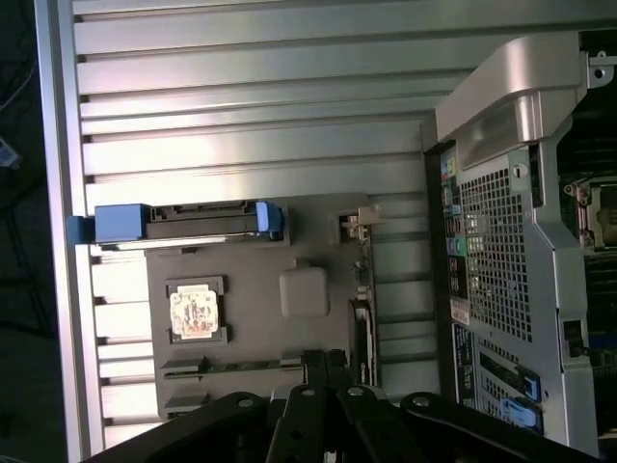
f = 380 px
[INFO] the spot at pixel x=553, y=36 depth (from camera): 21 cm
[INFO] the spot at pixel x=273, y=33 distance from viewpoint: 37 cm
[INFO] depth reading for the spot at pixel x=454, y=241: 34 cm
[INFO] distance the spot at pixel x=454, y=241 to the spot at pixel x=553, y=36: 17 cm
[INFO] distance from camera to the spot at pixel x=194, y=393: 36 cm
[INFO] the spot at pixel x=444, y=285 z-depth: 36 cm
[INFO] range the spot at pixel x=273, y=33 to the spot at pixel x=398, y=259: 26 cm
